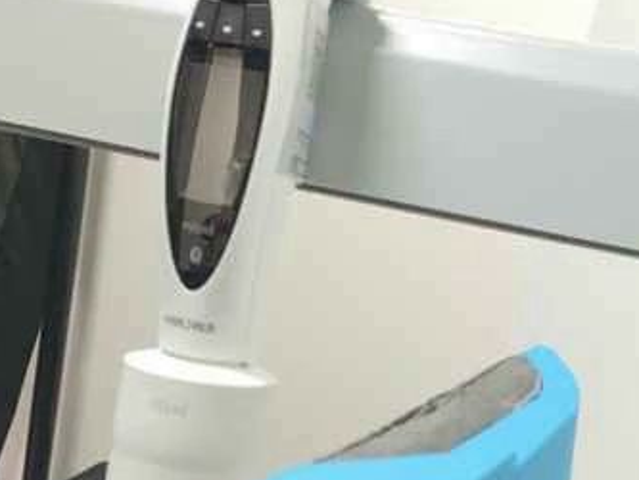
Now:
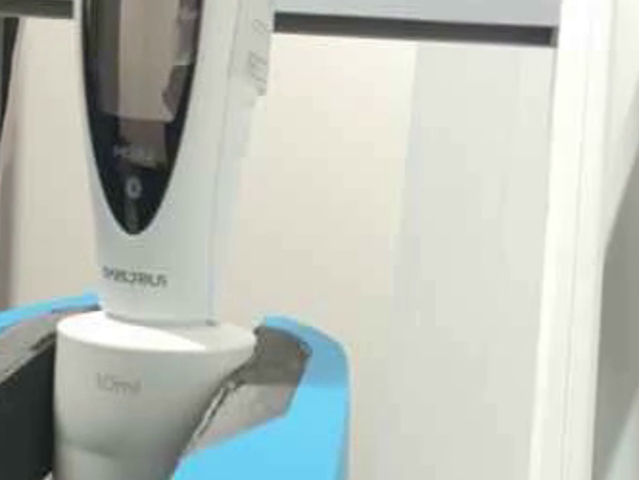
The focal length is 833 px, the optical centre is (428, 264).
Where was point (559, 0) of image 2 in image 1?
out of view
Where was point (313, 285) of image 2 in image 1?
[401, 297]
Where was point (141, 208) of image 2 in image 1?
moved
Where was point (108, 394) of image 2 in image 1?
moved
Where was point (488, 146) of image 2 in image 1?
out of view
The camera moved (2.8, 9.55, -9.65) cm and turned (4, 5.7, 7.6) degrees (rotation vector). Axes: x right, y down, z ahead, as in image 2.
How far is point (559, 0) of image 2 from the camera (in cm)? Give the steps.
In image 1: out of view, so can't triangulate
Estimated depth ≈ 30.6 cm
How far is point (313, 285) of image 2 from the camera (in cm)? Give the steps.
In image 1: (401, 297)
Lens distortion: small
With the camera's turn undone = (401, 297) rotated by (-4, -5.7, -7.6) degrees = (326, 365)
Parallax in y = 365 - 285 = 80 px
Pixels from centre = 365 - 264 = 101 px
Depth = (focal length × move down - pixels from centre × move ahead) / parallax = (833 × 9.55 - 101 × (-9.65)) / 80 = (7955.15 - (-974.65)) / 80 = 8929.8 / 80 = 111.6 cm
